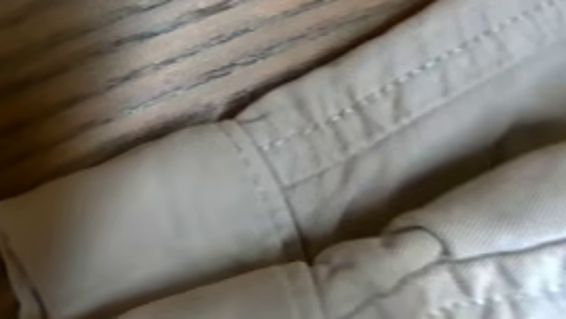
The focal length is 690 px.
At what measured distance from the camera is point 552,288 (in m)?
0.111

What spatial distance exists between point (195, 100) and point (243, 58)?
1.1 centimetres

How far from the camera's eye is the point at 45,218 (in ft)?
0.324

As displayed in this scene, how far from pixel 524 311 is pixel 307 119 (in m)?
0.045

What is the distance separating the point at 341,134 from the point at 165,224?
3.2cm

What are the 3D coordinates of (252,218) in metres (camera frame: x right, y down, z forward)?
(-0.005, 0.009, 0.104)

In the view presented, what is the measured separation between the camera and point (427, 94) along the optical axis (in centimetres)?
11.5

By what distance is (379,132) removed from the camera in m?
0.113

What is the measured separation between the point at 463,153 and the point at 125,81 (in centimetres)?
5.8

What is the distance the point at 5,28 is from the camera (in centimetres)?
10.4

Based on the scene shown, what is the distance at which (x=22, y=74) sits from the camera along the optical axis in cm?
10.6

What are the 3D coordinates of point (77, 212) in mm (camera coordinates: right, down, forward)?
(-30, 8, 99)

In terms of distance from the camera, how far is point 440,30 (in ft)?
0.376

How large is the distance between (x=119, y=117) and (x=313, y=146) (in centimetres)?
3.2

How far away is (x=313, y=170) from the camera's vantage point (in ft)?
0.360

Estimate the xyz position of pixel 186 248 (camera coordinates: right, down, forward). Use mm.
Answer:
(-14, 13, 101)

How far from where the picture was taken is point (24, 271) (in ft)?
0.321
